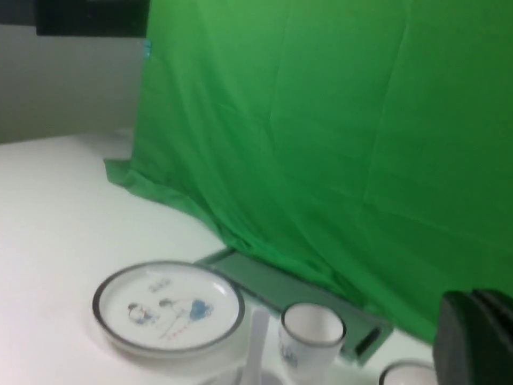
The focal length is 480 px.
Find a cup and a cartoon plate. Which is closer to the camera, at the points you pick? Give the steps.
Cup: pixel (312, 330), depth ≈ 57.8 cm
Cartoon plate: pixel (168, 305), depth ≈ 64.2 cm
Compare the depths: 57.8 < 64.2
Closer: cup
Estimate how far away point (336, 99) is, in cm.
69.4
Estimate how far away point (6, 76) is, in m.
1.508
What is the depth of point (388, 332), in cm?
69.1
